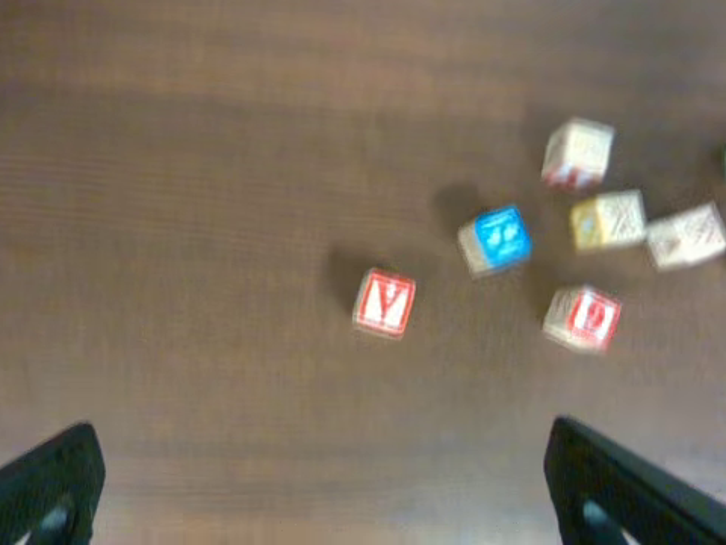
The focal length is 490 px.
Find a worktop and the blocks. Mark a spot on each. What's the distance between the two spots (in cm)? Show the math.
Worktop: pixel (145, 180), depth ≈ 33.1 cm
Blocks: pixel (495, 239), depth ≈ 31.0 cm
Offset in the image plane ≈ 23.2 cm
Depth offset = 33.1 − 31.0 = 2.1 cm
Total distance = √(offset in the image plane² + depth offset²) = √(23.2² + 2.1²) = 23.3 cm
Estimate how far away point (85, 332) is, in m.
0.32
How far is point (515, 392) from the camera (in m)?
0.33
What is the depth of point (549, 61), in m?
0.36
